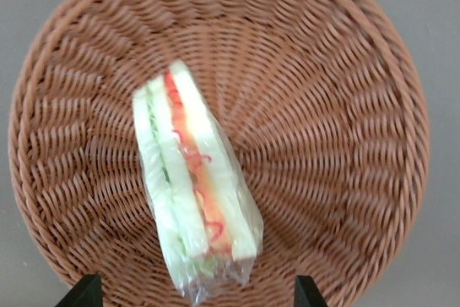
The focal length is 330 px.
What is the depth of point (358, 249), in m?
0.254
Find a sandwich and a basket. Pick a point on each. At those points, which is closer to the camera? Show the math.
Sandwich: pixel (196, 189), depth ≈ 17.2 cm
Basket: pixel (350, 137), depth ≈ 26.1 cm
Comparison: 17.2 < 26.1
Answer: sandwich
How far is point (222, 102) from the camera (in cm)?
26.4
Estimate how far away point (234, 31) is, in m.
0.252
